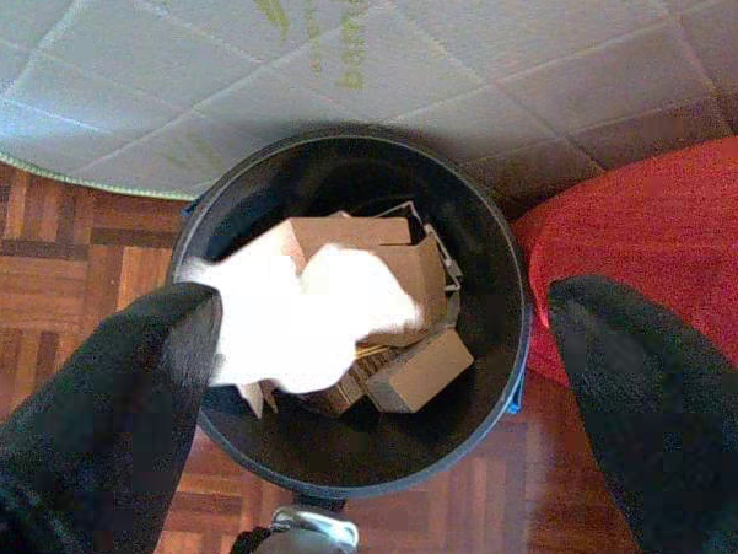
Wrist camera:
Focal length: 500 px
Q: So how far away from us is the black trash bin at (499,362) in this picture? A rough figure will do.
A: roughly 42 centimetres
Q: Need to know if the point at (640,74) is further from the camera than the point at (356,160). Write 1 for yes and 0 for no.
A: 0
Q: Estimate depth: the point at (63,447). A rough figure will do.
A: roughly 6 centimetres
